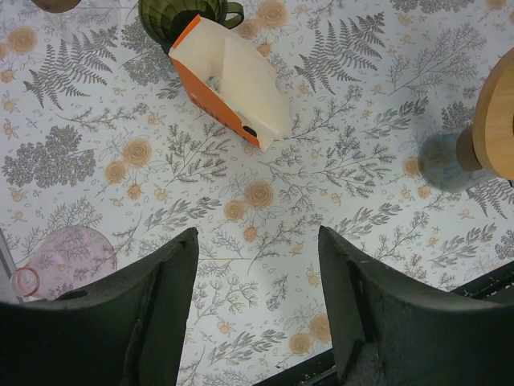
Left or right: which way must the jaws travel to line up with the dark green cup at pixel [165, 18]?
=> left
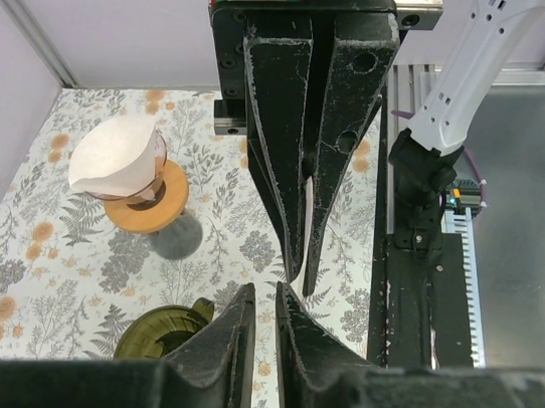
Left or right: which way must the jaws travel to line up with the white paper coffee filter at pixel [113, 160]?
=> left
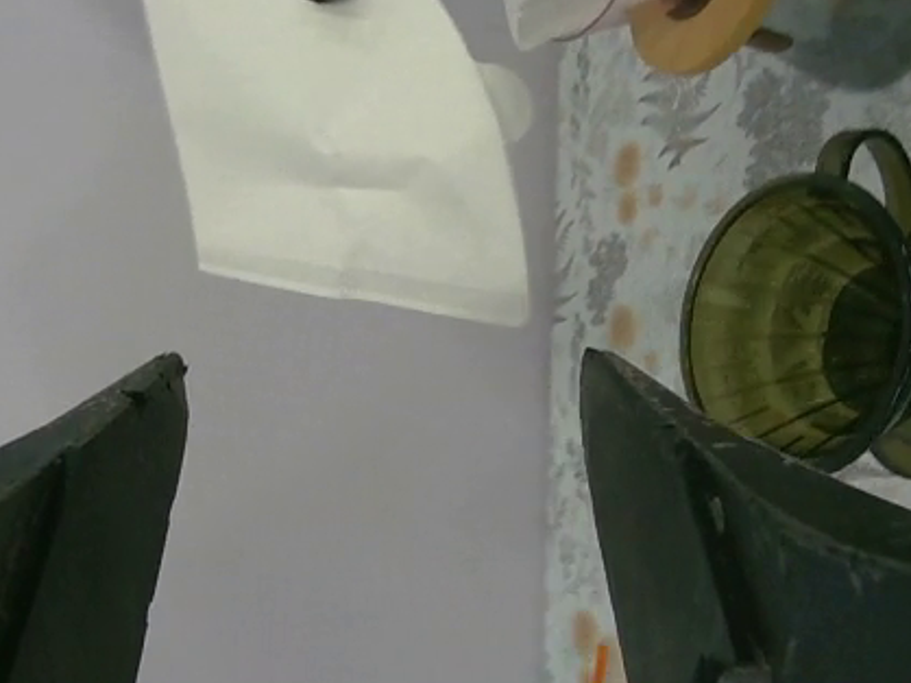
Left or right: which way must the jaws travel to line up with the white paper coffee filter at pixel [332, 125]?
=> left
